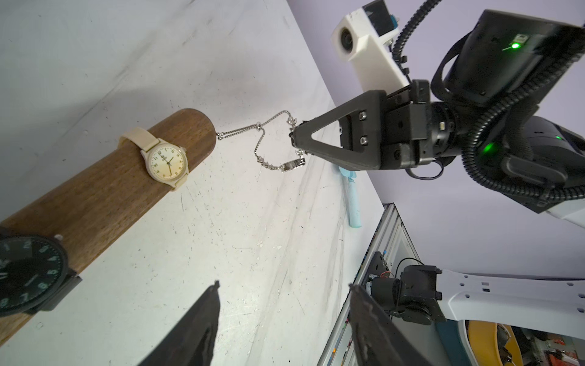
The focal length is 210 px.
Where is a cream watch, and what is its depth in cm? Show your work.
Position in the image: (165, 162)
Opposite edges: (146, 170), (164, 140)
Apparent span = sqrt((164 - 146)**2 + (170 - 140)**2) = 35 px
Physical span ~ 2.7 cm
Distance = focal length * physical span / apparent span = 210 * 2.7 / 35 = 16.2 cm
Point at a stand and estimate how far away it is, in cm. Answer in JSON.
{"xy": [104, 186], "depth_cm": 14.9}
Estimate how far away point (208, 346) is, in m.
0.081
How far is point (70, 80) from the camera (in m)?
0.217
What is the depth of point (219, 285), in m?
0.266
